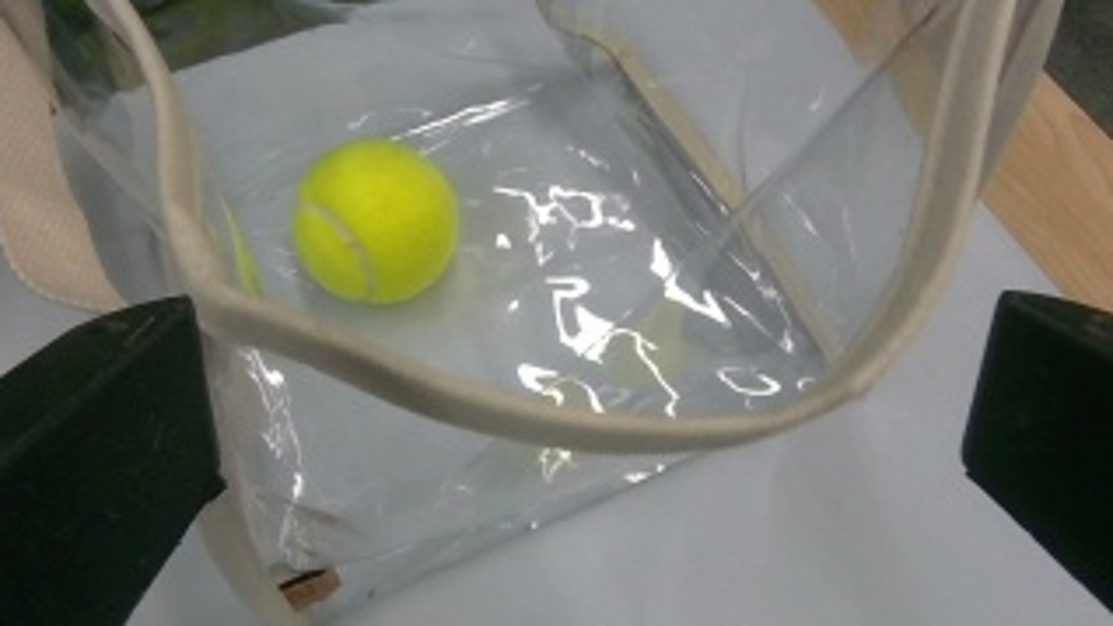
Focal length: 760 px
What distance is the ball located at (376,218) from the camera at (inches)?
Roughly 11.7 in.
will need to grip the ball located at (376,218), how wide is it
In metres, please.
It's about 0.066 m across.
